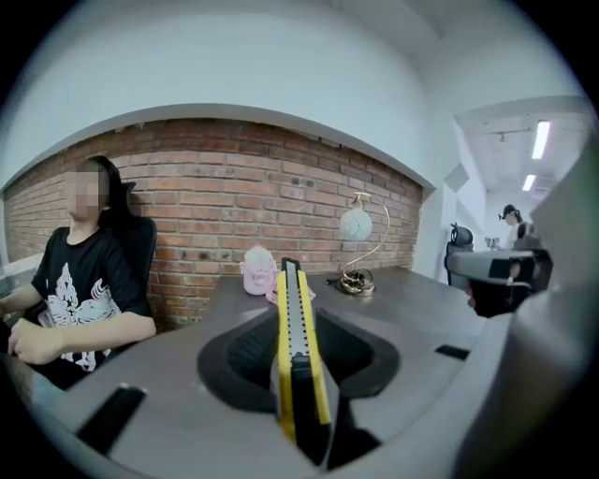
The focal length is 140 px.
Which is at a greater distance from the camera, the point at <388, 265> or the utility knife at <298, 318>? The point at <388, 265>
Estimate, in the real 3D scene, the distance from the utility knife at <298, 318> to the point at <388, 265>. 105.2 cm
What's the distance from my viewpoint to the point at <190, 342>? 22.0 cm
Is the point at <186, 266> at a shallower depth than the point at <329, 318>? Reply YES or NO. NO
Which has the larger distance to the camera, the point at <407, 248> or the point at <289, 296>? The point at <407, 248>
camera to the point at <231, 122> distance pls 46.7 cm
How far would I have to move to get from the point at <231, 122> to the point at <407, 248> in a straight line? 139.8 cm
